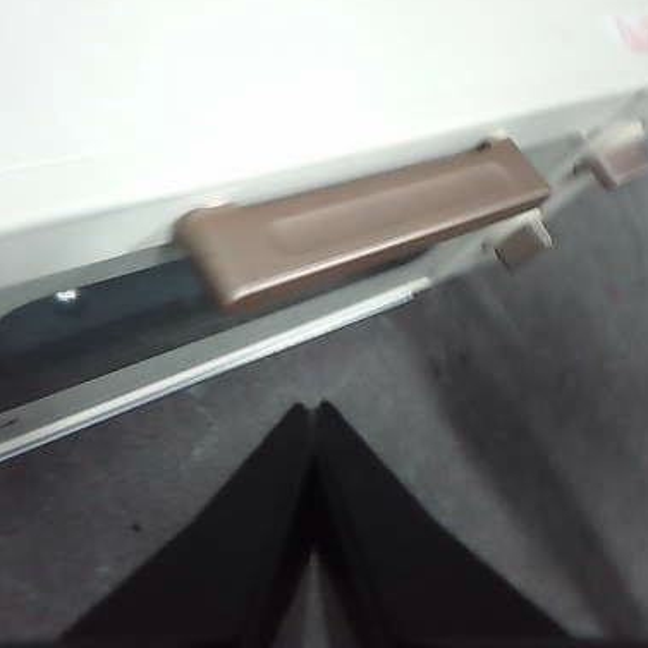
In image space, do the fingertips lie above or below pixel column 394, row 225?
below
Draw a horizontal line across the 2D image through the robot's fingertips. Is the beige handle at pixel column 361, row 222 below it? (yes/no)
no
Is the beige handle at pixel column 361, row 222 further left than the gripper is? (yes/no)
no
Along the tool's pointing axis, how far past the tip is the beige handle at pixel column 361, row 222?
10.7 cm
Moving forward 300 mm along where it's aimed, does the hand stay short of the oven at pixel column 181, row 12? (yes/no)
no
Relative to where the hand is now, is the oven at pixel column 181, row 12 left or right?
left
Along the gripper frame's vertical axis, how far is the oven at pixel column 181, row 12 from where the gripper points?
5.3 cm up
